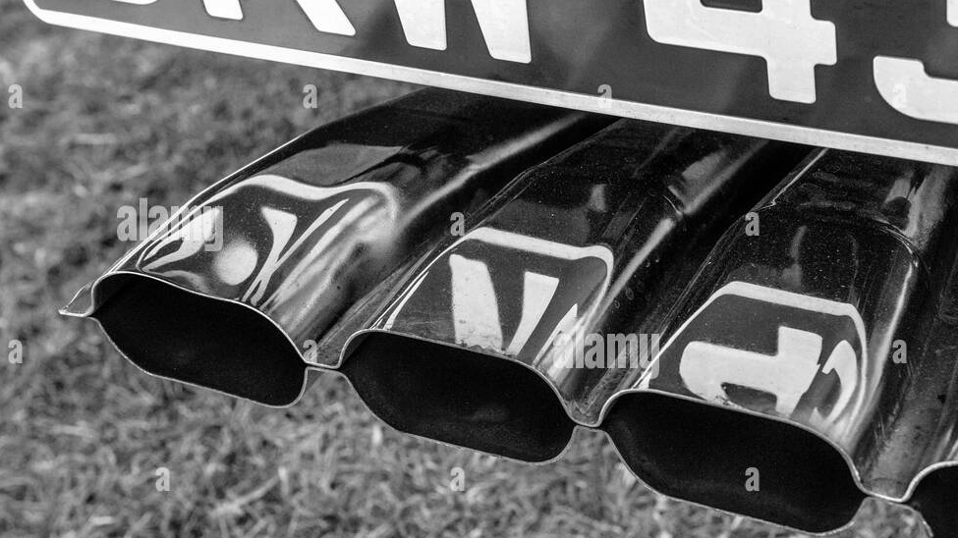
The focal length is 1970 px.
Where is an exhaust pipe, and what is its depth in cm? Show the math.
Pixel: (311, 240)
Opposite edges: (124, 351), (602, 118)
Apparent size = sqrt((602 - 124)**2 + (351 - 118)**2) = 532 px
Physical size ~ 17.5 cm
Depth = focal length * physical size / apparent size = 1970 * 17.5 / 532 = 64.8 cm
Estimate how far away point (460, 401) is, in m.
0.64
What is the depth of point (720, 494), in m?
0.61
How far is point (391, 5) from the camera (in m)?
0.62
